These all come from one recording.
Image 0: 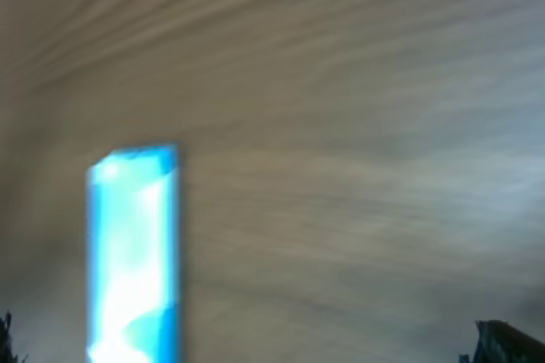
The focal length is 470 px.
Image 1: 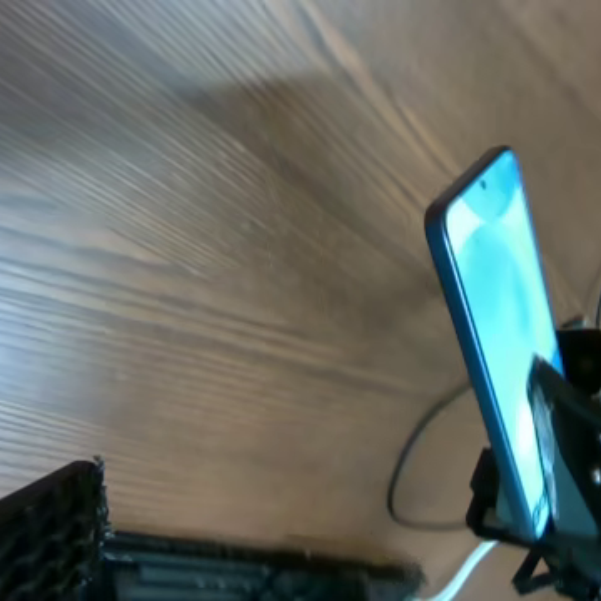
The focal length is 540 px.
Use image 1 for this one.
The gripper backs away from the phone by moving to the left.
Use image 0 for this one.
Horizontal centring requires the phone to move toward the right.
